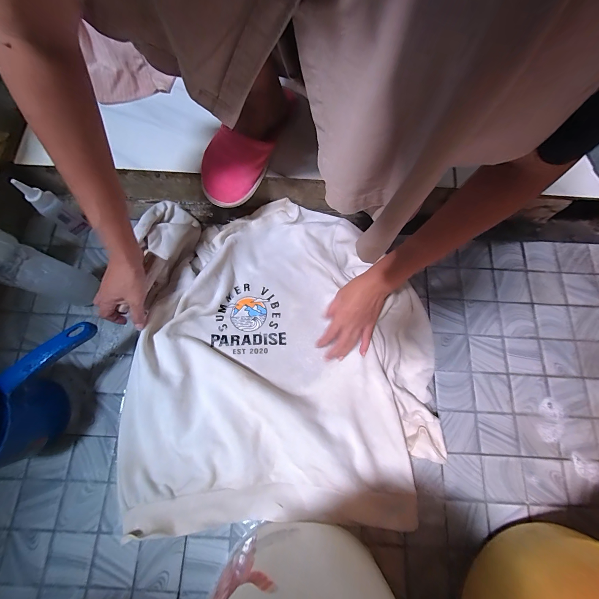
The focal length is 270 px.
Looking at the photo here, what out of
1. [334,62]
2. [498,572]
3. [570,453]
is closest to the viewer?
[334,62]

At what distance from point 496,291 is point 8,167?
36.43 inches

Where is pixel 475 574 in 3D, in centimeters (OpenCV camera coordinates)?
(25.3, 39.5, 39.4)

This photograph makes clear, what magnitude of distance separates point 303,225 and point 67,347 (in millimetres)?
416

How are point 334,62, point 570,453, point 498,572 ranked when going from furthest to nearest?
point 570,453
point 498,572
point 334,62

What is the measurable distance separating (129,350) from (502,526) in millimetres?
667

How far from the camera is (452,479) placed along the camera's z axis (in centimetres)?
43.9

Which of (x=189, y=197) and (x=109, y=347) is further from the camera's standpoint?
(x=189, y=197)

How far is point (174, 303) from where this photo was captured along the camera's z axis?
47.1cm

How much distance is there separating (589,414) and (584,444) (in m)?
0.053

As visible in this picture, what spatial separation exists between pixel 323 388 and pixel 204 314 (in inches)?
9.69

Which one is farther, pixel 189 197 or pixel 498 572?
pixel 189 197

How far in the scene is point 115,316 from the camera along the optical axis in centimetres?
44.7

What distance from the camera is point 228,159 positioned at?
450 millimetres

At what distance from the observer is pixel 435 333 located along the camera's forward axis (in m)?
0.495

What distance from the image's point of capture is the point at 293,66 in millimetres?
321

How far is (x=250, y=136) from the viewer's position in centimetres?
45.8

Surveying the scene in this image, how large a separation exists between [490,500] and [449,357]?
0.733 ft

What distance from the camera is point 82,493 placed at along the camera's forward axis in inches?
16.99

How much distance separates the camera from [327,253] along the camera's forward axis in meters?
0.522

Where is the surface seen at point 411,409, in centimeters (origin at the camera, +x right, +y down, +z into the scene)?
(17.7, 17.4, 43.4)

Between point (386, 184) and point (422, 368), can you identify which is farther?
point (422, 368)

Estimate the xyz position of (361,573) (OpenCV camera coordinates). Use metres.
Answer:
(0.076, 0.337, 0.336)
